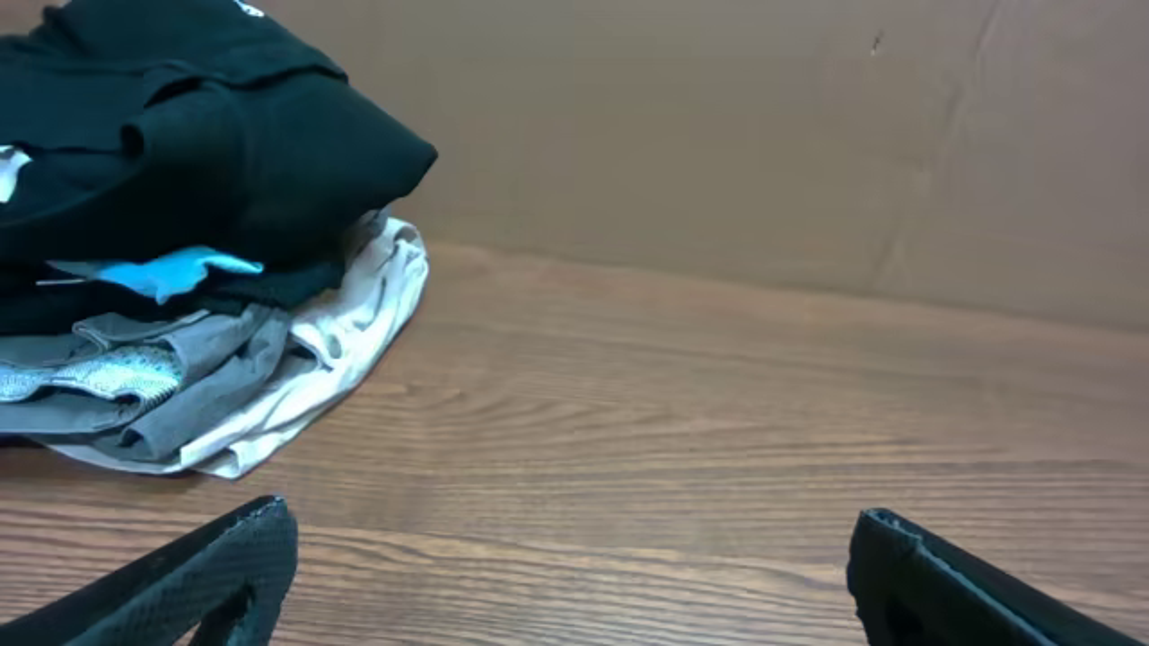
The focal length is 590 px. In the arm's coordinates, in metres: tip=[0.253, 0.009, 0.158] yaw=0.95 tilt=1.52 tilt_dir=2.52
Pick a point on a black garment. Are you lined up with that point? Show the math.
Black garment: at (180, 146)
Going straight down, the gripper lands: below the picture
Gap right in the picture ≈ -0.182 m
Gap up in the picture ≈ 0.202 m
Picture right, in the arm's axes = (cos(yaw), sin(yaw)) = (cos(0.95), sin(0.95)) = (0.582, 0.813)
Picture up, in the arm's axes = (-sin(yaw), cos(yaw)) = (-0.813, 0.582)
Move = gap right · picture right + gap up · picture up = -0.182 · (0.582, 0.813) + 0.202 · (-0.813, 0.582) = (-0.270, -0.030) m
Goal = tip + move = (0.253, 0.009) + (-0.270, -0.030) = (-0.017, -0.021) m
Distance to move = √((-0.270)² + (-0.030)²) = 0.272 m
Lined up (within 0.02 m)? 0.272 ≥ 0.02, so no
